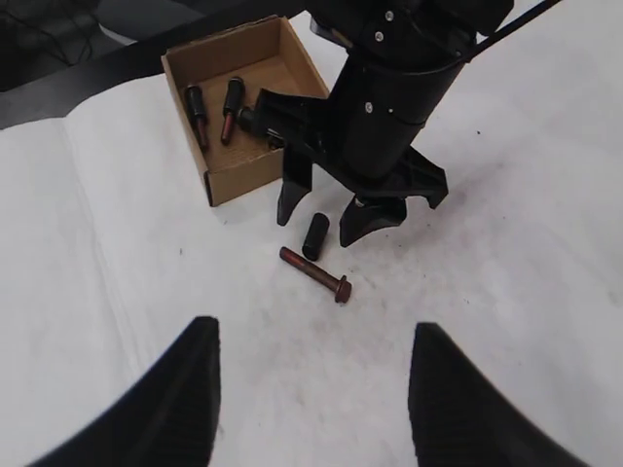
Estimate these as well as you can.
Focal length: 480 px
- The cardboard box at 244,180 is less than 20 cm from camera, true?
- Nope
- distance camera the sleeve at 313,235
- Approximately 39.7 cm
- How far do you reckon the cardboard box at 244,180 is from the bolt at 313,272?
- Approximately 10.2 cm
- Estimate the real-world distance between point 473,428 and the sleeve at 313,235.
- Approximately 31.7 cm
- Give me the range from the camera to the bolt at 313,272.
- Approximately 38.4 cm
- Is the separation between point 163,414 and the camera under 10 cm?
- Yep
